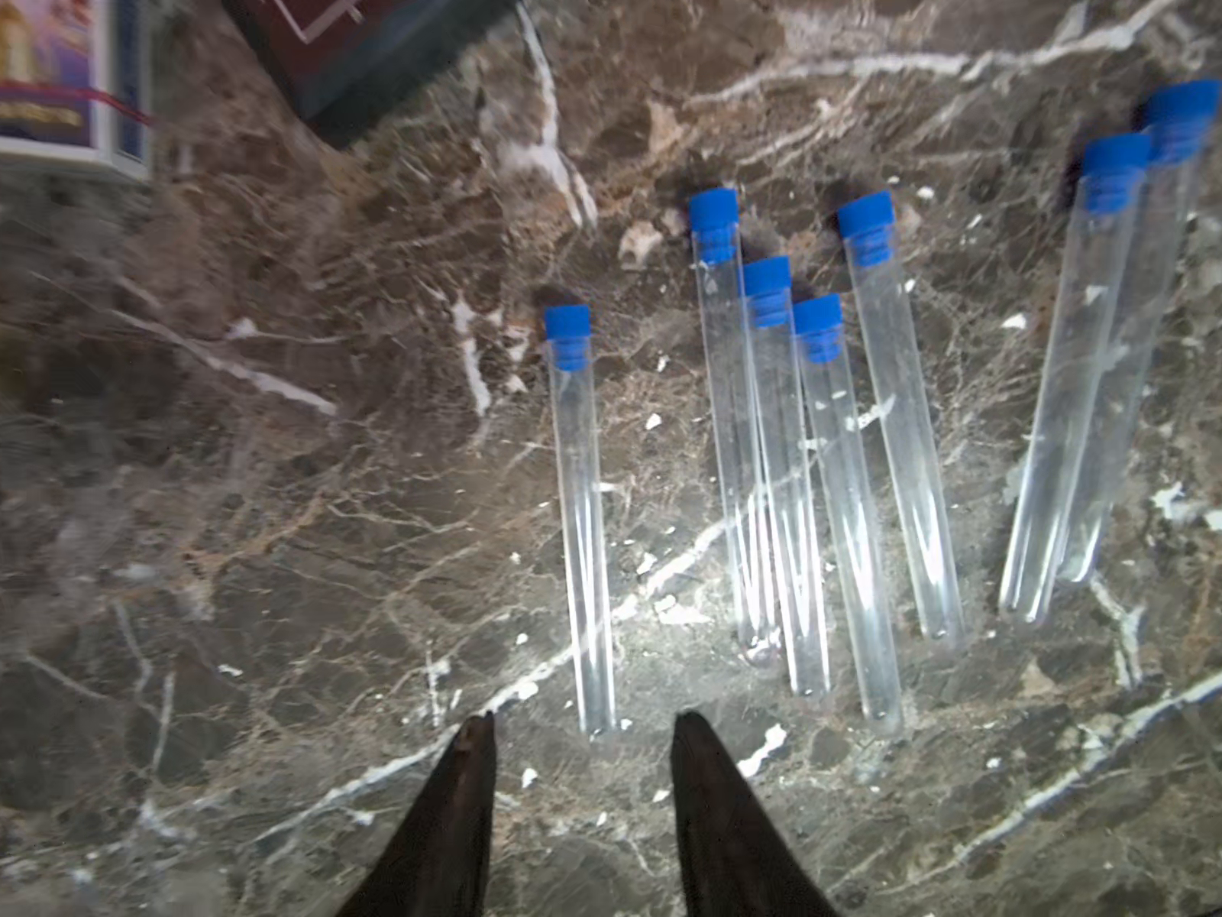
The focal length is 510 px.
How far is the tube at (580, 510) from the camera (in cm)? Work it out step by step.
Actual size ≈ 15.6 cm
Edge pixels: (567, 306), (595, 734)
Size in the image = sqrt((595 - 567)^2 + (734 - 306)^2) = 429 px
Depth = focal length * actual size / size in the image = 510 * 15.6 / 429 = 18.5 cm
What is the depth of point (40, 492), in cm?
19.4
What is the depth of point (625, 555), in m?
0.20
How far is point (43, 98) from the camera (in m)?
0.16
